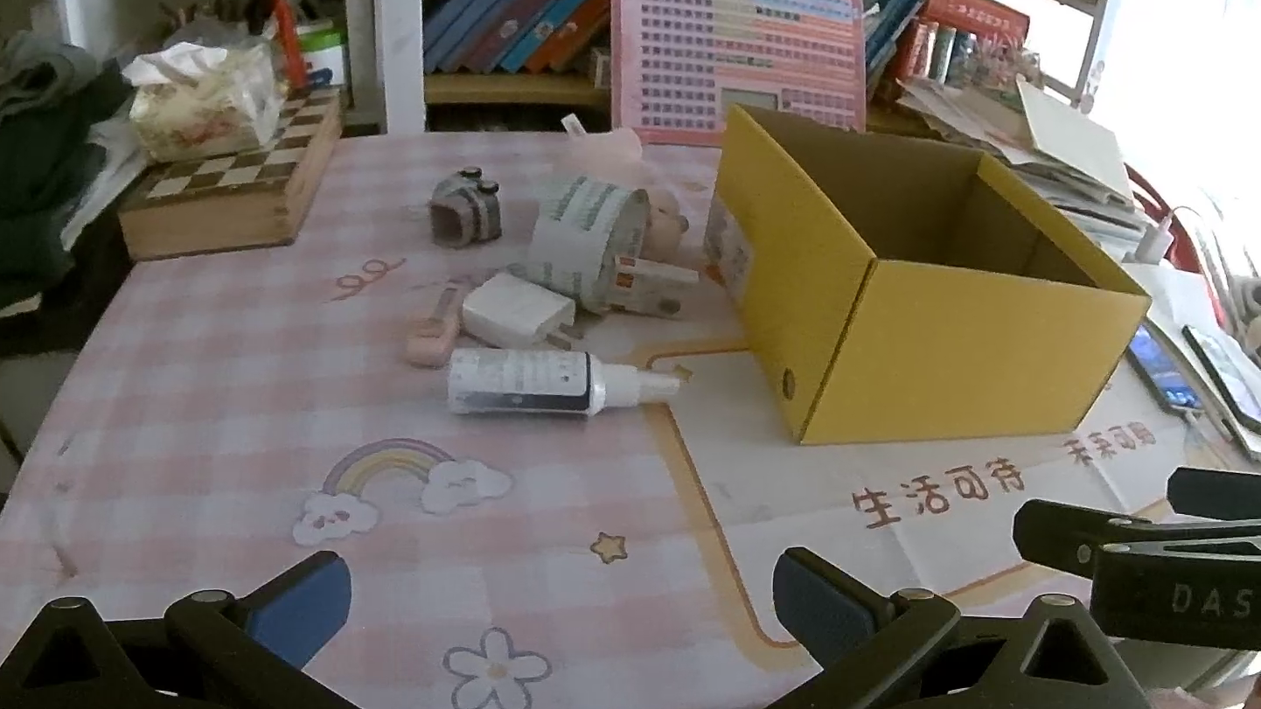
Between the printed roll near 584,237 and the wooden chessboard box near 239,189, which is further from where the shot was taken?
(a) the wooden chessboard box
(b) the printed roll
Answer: a
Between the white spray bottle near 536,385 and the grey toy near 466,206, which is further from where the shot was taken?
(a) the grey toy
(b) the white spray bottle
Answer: a
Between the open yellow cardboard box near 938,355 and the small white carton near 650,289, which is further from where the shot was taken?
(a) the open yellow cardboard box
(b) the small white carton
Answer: b
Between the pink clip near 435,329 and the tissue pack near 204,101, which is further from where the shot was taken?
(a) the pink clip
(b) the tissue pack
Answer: b
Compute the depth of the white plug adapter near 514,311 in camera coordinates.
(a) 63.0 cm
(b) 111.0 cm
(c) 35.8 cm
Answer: c
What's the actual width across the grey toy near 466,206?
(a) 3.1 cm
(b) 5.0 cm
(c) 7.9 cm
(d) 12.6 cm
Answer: b
